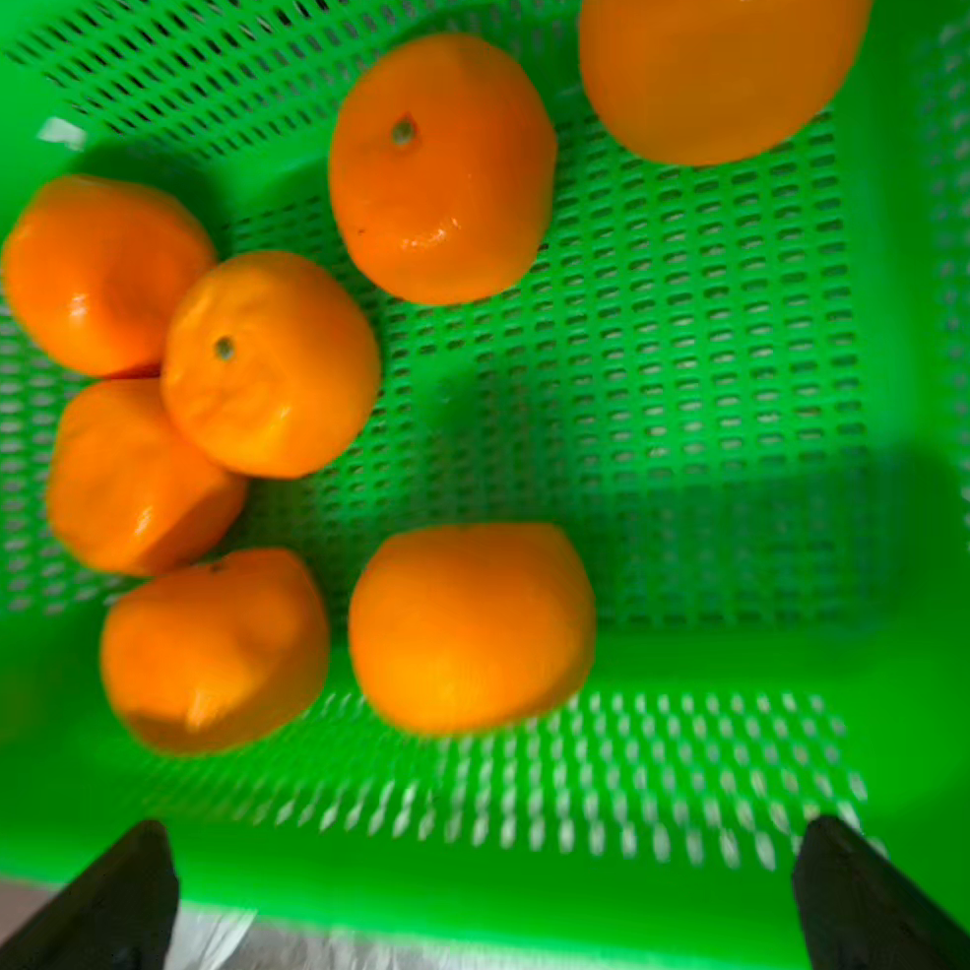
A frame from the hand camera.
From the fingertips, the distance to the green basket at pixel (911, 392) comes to 0.175 meters.
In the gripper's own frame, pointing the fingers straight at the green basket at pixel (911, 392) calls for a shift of 0.121 meters to the right and 0.024 meters up.
